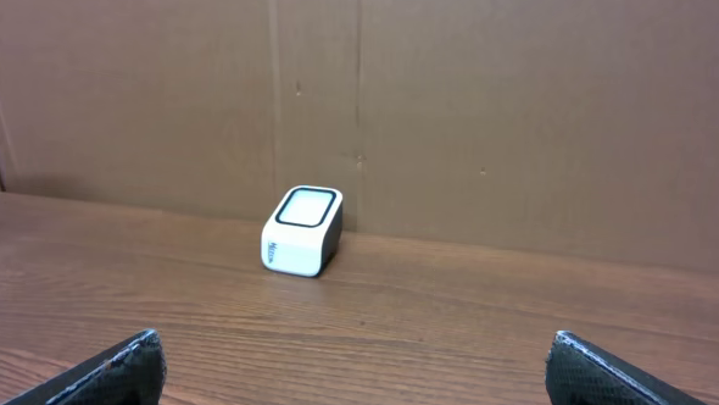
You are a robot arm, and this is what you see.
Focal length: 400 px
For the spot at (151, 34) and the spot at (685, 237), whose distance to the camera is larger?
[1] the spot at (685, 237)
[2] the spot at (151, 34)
2

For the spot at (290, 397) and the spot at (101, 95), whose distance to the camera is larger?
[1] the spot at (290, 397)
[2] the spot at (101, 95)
2

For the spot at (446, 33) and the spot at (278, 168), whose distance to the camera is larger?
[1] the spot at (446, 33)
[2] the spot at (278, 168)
2

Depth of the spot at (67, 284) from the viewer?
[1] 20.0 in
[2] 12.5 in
1

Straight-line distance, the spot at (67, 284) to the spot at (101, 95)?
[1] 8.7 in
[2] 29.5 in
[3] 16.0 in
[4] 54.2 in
3

